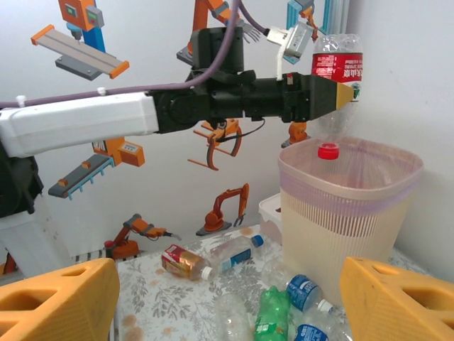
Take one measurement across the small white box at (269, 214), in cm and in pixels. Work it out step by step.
Real size ~ 11.8 cm
Edge pixels: (269, 198), (271, 238)
Size in the image = sqrt((271 - 269)**2 + (238 - 198)**2) = 40 px
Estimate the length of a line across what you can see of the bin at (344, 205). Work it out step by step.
Real size ~ 33.4 cm
Edge pixels: (306, 275), (360, 139)
Size in the image = sqrt((360 - 306)**2 + (275 - 139)**2) = 146 px
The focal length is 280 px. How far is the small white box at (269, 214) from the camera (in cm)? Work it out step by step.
Depth = focal length * real size / size in the image = 280 * 11.8 / 40 = 82.6 cm
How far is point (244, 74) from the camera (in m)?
0.388
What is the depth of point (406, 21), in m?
0.676
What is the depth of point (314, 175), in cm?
68.2
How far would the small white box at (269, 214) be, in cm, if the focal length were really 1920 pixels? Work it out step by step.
Depth = focal length * real size / size in the image = 1920 * 11.8 / 40 = 566.4 cm
